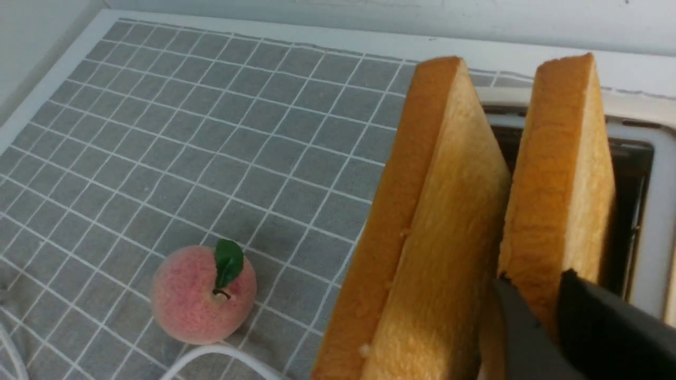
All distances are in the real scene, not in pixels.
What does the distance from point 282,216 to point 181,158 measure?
16.8 centimetres

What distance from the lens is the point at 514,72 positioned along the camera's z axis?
17.29 inches

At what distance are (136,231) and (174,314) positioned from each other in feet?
0.59

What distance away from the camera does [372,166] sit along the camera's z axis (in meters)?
0.44

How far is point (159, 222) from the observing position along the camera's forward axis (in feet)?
1.64

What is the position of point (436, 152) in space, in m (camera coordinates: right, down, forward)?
(0.026, -0.014, 0.141)

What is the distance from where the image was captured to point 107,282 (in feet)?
1.58

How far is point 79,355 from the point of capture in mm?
445

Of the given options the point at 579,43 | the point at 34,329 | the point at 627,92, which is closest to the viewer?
the point at 627,92

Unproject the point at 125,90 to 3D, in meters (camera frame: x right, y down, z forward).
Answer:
(-0.300, -0.146, 0.649)

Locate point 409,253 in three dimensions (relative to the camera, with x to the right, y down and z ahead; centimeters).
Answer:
(1.7, 1.5, 13.1)

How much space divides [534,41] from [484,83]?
62 millimetres

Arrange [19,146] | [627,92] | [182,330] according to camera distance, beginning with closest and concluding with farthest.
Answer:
[182,330], [627,92], [19,146]

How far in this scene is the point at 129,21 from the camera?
2.452 ft

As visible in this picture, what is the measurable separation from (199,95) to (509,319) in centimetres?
56.0

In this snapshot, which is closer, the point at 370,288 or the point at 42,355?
the point at 370,288

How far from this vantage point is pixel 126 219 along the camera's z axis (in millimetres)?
518

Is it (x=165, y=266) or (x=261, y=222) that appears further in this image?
(x=261, y=222)

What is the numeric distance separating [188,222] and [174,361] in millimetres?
138

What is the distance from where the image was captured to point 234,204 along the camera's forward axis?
47.7cm

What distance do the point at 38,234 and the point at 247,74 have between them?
0.30 m

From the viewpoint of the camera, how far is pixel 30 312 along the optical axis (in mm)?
496

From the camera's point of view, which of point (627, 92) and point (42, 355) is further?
point (42, 355)
